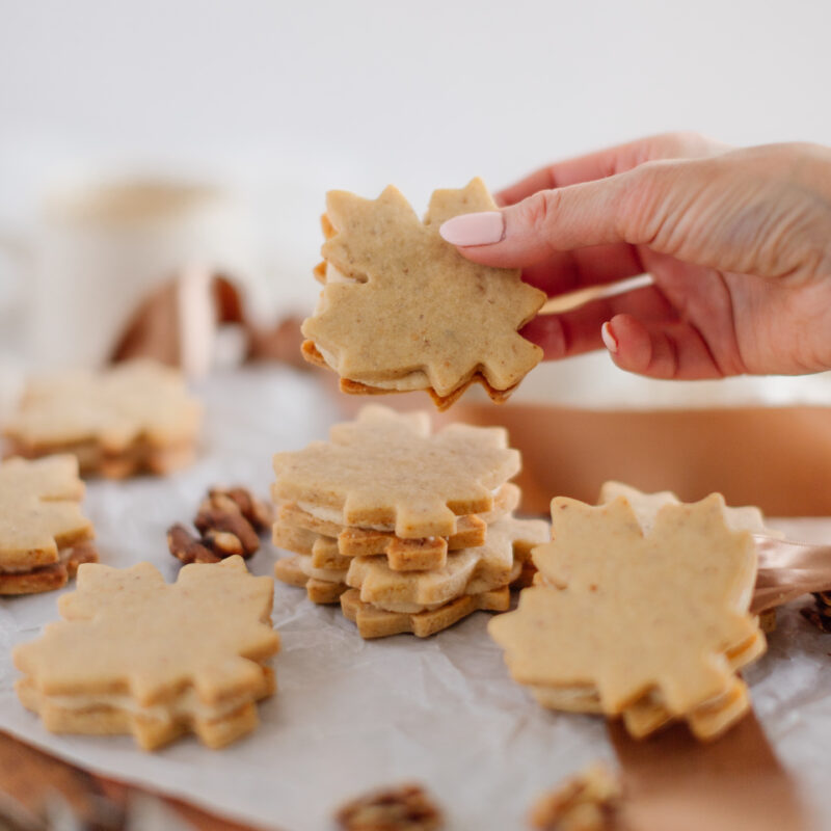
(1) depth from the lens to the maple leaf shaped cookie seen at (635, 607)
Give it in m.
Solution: Around 0.362 m.
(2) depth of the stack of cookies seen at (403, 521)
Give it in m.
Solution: Around 0.392 m.
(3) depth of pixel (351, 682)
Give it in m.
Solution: Around 0.382 m.
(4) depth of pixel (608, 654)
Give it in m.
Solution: Around 0.352 m.
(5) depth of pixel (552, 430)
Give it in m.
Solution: Around 0.493 m.
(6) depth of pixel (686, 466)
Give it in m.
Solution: Around 0.481 m.
